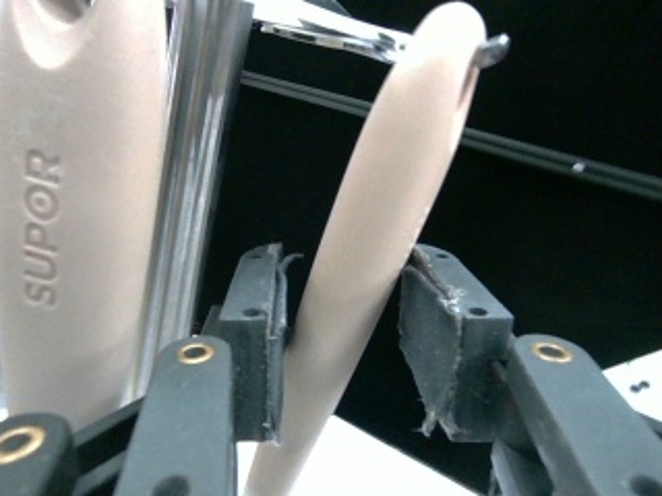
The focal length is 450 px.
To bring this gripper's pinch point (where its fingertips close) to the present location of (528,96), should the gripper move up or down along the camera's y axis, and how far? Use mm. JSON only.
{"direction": "up", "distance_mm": 345}

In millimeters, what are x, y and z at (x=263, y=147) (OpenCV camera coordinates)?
(-193, -285, 1268)

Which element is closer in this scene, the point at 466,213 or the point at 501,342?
the point at 501,342

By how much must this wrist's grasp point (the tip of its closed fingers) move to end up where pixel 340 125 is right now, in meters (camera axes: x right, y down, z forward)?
(0.019, -0.326, 1.054)

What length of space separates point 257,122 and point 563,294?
0.896 meters

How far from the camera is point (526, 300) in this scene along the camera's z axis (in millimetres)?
1081

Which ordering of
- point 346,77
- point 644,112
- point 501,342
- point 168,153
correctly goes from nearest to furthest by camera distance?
point 501,342 < point 168,153 < point 644,112 < point 346,77

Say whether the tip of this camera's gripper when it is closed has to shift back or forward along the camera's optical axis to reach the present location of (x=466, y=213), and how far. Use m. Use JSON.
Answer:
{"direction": "forward", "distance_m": 0.988}

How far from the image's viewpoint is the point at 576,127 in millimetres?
992

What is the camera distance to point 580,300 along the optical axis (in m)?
1.037

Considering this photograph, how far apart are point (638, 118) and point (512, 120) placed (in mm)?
238

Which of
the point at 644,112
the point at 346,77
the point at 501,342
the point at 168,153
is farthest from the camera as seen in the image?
the point at 346,77

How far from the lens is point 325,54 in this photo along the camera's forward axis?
115.3 centimetres

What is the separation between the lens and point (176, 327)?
0.383ft

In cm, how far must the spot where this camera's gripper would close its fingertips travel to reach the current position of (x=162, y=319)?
5.4

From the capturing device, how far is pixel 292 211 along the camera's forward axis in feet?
4.163

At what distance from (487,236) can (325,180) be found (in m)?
0.433

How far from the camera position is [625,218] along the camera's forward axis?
97.9 cm

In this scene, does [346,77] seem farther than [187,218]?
Yes

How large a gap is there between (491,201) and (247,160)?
67.5 cm

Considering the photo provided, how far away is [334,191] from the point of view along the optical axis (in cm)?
120.8

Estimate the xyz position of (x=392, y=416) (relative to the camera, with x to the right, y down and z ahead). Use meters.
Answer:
(0.165, 0.462, 1.238)

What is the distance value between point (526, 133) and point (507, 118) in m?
0.053

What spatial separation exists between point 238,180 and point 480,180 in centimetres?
67.4

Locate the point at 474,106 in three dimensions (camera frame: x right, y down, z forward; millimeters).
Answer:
(332, -330, 1061)

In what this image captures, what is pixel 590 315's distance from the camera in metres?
1.035
